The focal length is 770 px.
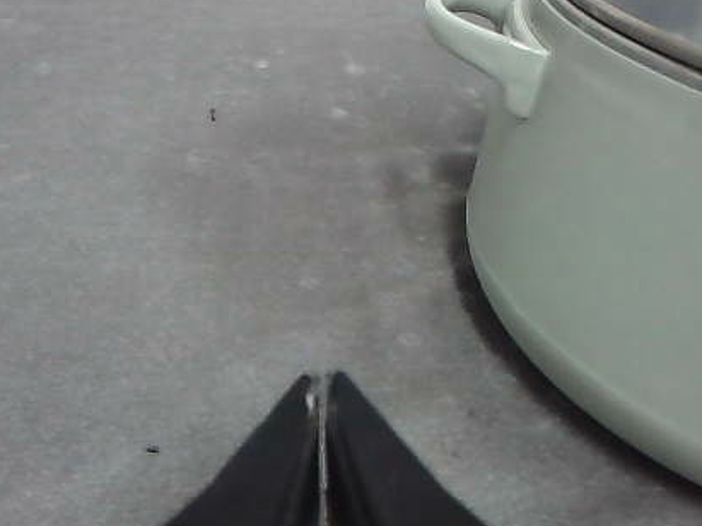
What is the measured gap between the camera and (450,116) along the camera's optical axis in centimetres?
49.2

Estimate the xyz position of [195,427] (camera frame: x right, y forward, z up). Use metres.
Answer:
(-0.053, 0.269, -0.056)

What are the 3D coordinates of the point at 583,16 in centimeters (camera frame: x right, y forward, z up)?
(7.1, 23.4, 7.5)

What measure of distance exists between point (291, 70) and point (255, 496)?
18.37 inches

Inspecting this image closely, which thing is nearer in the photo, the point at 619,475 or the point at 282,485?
the point at 282,485

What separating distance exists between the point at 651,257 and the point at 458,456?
0.097 meters

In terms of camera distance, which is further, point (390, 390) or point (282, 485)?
point (390, 390)

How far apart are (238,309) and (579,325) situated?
0.452ft

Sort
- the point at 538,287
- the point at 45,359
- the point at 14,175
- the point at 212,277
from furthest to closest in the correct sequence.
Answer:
the point at 14,175 > the point at 212,277 > the point at 45,359 > the point at 538,287

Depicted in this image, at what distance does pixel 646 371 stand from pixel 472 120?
28.1cm

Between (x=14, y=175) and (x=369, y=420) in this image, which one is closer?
(x=369, y=420)

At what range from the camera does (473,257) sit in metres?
0.313

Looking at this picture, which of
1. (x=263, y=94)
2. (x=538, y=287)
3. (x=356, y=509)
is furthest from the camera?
(x=263, y=94)

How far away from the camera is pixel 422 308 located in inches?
13.15

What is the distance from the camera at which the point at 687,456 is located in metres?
0.244

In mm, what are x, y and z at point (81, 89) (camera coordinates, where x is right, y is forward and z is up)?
(-166, 469, 107)

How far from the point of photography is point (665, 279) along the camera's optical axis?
0.222 meters

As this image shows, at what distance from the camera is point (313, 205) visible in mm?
391

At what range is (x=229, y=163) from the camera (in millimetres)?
416

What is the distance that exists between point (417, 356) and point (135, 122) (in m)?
0.233

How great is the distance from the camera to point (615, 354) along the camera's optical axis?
243 millimetres

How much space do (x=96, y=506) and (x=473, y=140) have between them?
1.015 ft

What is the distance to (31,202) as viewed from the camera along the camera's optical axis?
14.45 inches
